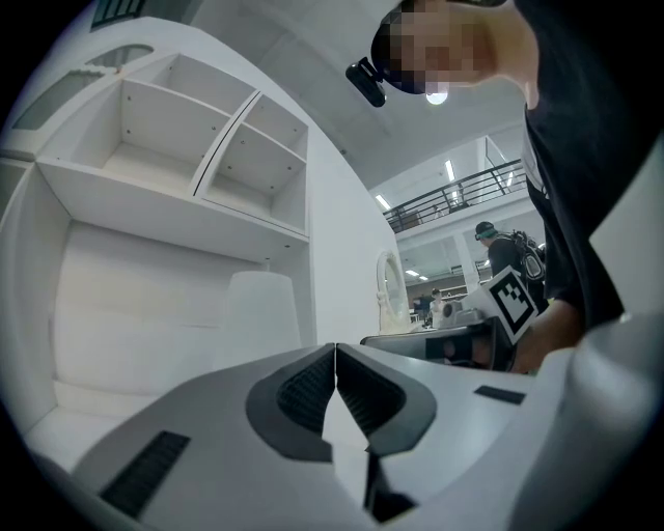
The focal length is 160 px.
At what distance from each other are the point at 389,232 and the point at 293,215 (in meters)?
1.729

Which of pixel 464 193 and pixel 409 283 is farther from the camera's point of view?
pixel 409 283

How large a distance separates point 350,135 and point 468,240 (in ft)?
15.169

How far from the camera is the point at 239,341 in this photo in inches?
7.24

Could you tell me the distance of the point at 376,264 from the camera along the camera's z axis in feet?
4.320

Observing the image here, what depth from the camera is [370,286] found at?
1137mm

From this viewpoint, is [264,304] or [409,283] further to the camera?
[409,283]

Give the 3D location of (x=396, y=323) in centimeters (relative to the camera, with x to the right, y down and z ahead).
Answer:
(53.3, 49.3, 121.6)

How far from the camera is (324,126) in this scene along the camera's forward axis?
3804 mm

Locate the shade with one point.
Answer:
(260, 316)

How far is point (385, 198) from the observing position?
18.985 feet

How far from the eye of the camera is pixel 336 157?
4.420 feet

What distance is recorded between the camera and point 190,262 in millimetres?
370

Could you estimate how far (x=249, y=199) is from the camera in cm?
55.2

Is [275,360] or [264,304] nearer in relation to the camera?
[275,360]

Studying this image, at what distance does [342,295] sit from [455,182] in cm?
493.5

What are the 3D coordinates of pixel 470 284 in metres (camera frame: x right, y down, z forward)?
(2.864, 0.422, 2.639)

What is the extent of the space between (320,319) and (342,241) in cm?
53.0
